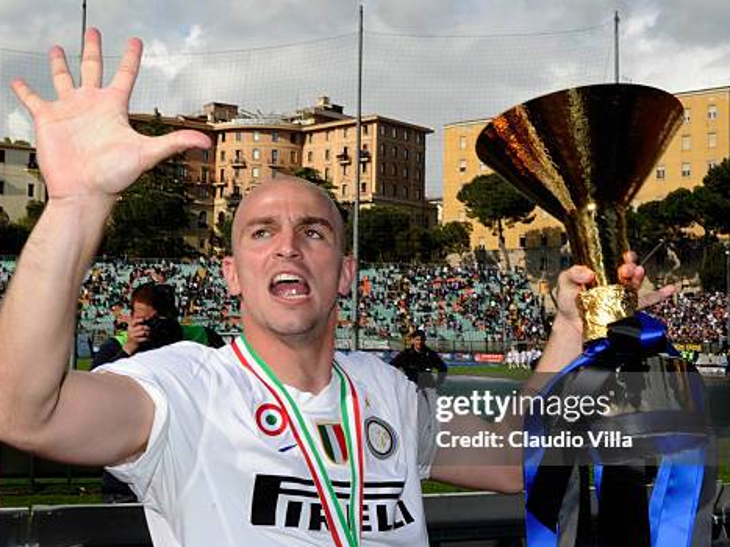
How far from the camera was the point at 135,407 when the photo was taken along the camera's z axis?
1.93 m

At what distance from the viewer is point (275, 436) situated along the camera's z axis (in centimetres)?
210

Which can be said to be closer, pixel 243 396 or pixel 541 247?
pixel 243 396

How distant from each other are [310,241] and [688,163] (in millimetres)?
82642

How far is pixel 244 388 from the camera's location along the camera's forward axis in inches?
84.7

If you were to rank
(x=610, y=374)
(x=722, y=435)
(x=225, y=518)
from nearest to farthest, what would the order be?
(x=225, y=518) < (x=610, y=374) < (x=722, y=435)

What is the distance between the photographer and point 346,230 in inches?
100

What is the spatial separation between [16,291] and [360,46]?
3095cm

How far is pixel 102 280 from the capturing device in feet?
159

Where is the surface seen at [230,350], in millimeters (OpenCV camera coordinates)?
(-309, 178, 2268)

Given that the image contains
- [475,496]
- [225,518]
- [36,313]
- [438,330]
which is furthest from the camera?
[438,330]

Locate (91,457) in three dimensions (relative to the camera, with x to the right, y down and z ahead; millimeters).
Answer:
(-519, 348, 1855)

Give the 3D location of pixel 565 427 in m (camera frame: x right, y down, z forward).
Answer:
(0.58, 0.45, 2.88)

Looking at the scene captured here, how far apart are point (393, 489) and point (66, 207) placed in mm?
996

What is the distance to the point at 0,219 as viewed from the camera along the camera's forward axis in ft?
242

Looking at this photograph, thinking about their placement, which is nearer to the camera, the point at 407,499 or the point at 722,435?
the point at 407,499

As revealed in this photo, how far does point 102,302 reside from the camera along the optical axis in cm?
4665

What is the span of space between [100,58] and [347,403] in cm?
98

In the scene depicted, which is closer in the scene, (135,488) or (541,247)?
(135,488)

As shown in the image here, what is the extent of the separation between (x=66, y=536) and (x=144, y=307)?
2976mm

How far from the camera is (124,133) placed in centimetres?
170

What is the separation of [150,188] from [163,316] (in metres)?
71.7

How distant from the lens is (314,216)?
7.47ft
